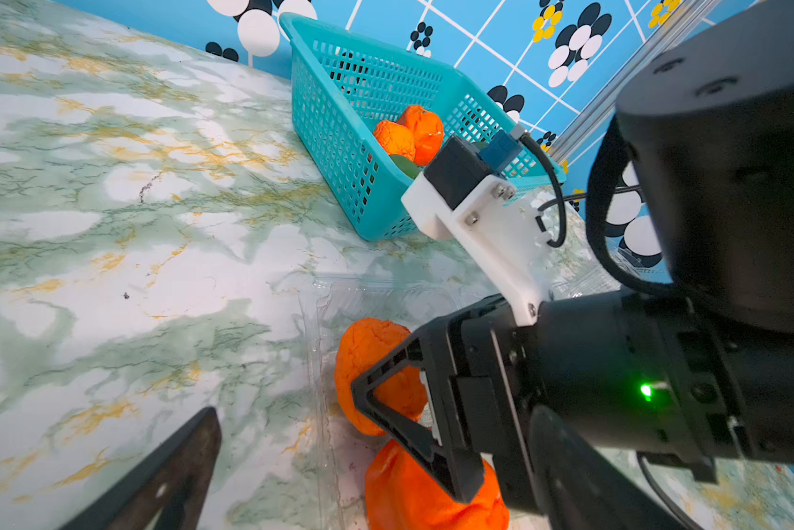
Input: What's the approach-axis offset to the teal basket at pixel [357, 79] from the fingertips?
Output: 432 millimeters
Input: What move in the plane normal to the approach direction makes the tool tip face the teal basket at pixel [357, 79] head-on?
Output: left 15 millimeters / up 82 millimeters
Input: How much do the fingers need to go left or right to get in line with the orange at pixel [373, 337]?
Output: right 4 millimeters
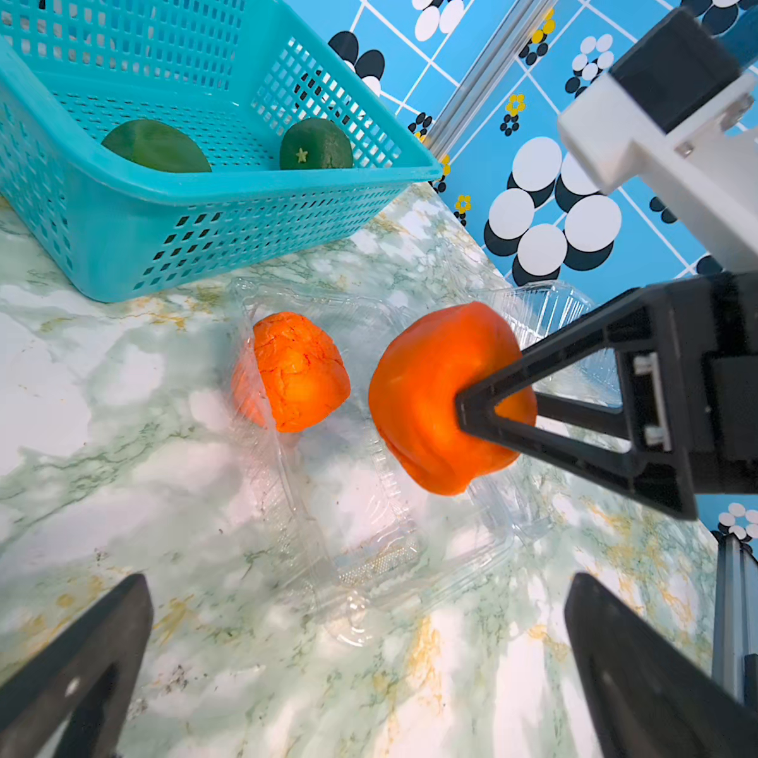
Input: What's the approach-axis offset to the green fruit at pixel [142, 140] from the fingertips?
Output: 199 millimeters
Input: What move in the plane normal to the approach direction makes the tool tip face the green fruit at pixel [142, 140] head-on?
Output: left 116 millimeters / up 82 millimeters
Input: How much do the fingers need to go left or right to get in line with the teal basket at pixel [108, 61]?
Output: left 197 millimeters
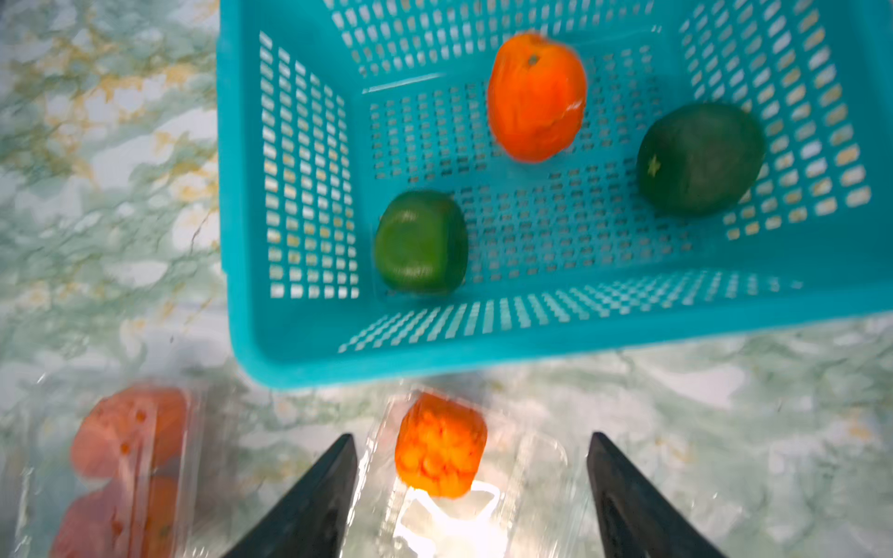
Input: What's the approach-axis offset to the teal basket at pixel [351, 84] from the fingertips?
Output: 252 millimeters
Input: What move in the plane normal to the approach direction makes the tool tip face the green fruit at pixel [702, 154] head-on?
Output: right 145 millimeters / up 63 millimeters
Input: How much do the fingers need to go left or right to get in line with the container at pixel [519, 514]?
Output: right 42 millimeters
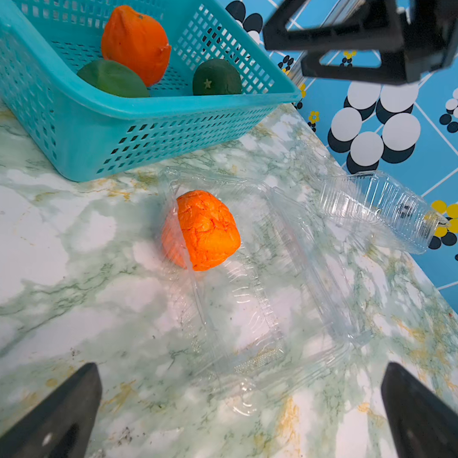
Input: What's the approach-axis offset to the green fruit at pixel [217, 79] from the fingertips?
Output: 374 millimeters
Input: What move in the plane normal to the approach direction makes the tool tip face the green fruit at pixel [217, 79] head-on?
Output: left 25 millimeters / up 65 millimeters
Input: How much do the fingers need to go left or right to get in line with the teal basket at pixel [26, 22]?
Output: left 112 millimeters
